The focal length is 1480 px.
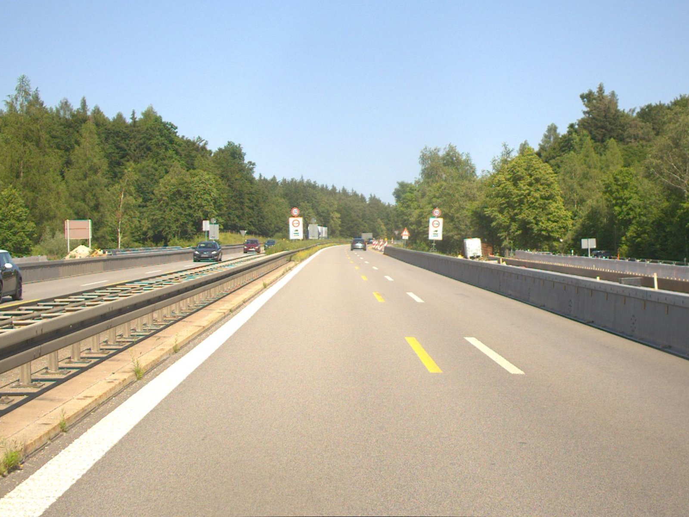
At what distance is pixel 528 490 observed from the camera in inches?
345

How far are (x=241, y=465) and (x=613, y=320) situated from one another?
1638 cm

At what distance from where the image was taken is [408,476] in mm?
9198

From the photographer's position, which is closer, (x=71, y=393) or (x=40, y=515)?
(x=40, y=515)

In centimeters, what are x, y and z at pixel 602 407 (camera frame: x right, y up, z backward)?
(228, -131, -1305)

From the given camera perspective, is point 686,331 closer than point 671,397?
No

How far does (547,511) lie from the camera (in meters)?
8.11

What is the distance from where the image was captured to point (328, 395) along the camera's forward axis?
1376 centimetres

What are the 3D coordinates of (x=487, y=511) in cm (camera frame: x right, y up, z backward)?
(78, -138, -809)

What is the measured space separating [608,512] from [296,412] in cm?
460

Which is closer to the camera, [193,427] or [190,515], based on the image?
[190,515]

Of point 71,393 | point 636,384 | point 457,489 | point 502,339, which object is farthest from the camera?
point 502,339

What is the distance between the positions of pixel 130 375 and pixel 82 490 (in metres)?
6.00

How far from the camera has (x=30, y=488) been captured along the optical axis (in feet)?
28.1

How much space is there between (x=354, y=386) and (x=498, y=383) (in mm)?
1523

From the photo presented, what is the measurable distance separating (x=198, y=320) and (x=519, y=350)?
6250 mm

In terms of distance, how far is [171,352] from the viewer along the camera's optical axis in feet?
57.0

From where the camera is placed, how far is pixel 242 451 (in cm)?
1004

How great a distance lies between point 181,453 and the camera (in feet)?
32.8

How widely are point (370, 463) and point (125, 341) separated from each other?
974 centimetres

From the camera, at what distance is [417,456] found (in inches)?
393

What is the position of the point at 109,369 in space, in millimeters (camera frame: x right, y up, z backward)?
(-2420, -1130, -15191)

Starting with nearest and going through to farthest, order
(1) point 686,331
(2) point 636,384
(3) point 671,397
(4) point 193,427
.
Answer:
(4) point 193,427 < (3) point 671,397 < (2) point 636,384 < (1) point 686,331
